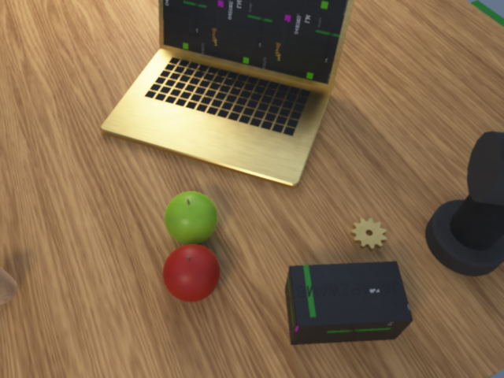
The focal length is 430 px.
How far are the spot at pixel (360, 20) and the spot at pixel (242, 95) from each other? Report lengths in mm. 346 mm.
Between the box at (346, 302) and the laptop at (237, 84), how much farther out is the latter? Report lengths in mm. 286 mm.
Need the camera-distance difference: the spot at pixel (360, 20) minus the spot at pixel (373, 353). Report lengths in mm. 390 mm.
